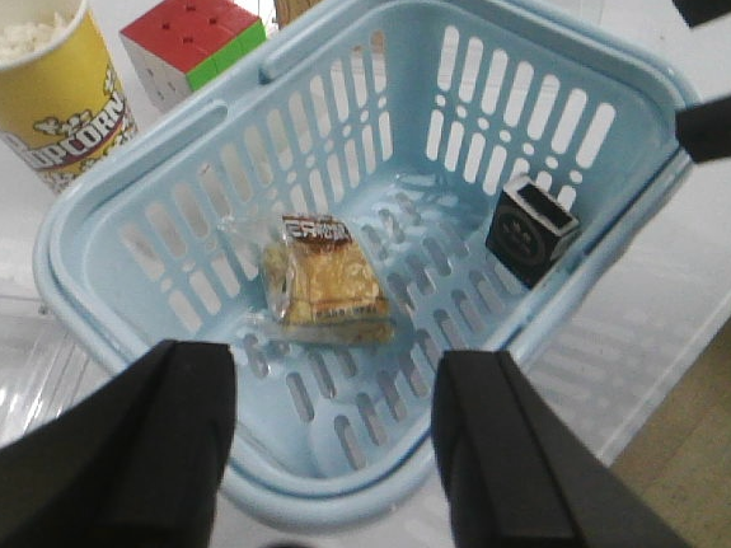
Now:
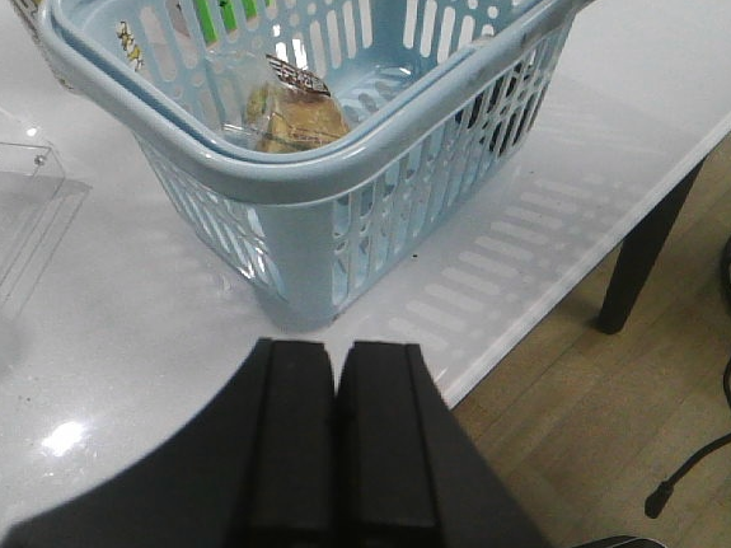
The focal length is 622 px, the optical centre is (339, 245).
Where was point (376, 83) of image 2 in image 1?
[397, 195]
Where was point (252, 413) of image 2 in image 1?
on the gripper
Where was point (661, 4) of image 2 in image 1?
[702, 83]
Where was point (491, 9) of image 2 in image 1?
[526, 146]
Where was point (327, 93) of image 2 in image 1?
[349, 239]
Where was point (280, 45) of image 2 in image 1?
[296, 187]
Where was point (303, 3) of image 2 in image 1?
[319, 144]
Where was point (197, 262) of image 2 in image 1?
hidden
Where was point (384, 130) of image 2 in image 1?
hidden
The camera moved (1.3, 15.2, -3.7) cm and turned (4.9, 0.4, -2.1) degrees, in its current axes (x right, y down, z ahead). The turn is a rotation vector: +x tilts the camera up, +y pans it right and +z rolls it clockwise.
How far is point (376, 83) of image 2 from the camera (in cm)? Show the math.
Same point in image 1: (397, 195)
Lens distortion: small
Without the rotation = (397, 195) rotated by (-4.9, -0.4, 2.1) degrees = (393, 250)
Shift in y = 250 - 83 = 167 px
Pixels from centre = 250 - 245 = 5 px
Depth = (focal length * move down - pixels from centre * move ahead) / shift = (622 * 15.2 - 5 * (-3.7)) / 167 = (9454.4 - (-18.5)) / 167 = 9472.9 / 167 = 56.7 cm
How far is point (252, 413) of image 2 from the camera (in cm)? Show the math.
Same point in image 1: it moves with the camera, so can't triangulate
Depth by eye ~ 8.9 cm
